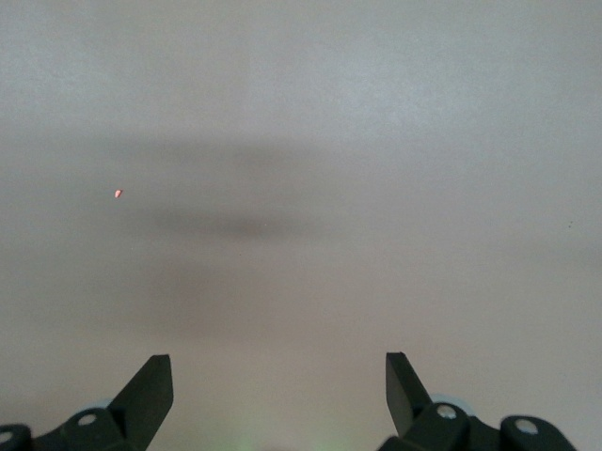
- sensor-to-pixel [224, 126] distance: 51 cm
- closest between pixel [447, 161] and pixel [219, 382]: pixel [447, 161]
- depth to pixel [225, 96]: 50 cm
